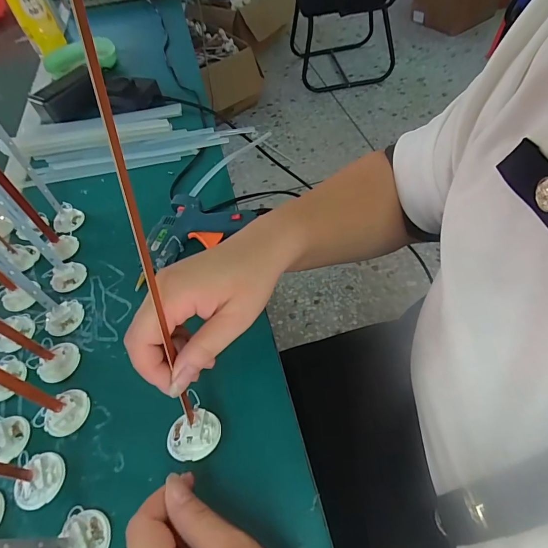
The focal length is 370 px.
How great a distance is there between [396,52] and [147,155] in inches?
73.87

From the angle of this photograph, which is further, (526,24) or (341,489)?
(341,489)

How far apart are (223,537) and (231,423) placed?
11.6 cm

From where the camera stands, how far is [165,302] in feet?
0.757

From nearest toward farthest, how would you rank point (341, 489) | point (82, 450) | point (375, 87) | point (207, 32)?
point (82, 450) → point (341, 489) → point (207, 32) → point (375, 87)

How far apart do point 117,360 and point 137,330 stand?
17.4 centimetres

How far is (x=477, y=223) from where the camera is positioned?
21.5 cm

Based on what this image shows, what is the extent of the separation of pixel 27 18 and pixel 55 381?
69.8cm

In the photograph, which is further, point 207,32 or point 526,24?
point 207,32

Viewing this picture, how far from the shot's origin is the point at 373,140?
1596 mm

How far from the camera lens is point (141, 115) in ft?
1.896

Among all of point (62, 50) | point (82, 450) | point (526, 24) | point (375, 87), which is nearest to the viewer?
point (526, 24)

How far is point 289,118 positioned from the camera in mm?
1751

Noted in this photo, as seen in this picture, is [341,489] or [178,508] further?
[341,489]

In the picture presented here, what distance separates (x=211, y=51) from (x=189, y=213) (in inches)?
55.58

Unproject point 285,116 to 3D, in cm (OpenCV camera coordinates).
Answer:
(5.6, -78.0, 177.4)

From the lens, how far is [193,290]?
0.775 ft

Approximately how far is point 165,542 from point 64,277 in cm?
30.4

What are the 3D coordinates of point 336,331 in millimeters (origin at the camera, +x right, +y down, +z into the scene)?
(189, 169, 1146)

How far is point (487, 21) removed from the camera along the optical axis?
2.009m

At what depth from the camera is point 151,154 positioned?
54.4 cm

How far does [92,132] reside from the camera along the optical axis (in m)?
0.559

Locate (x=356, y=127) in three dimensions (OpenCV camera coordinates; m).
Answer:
(0.379, -0.678, 1.664)
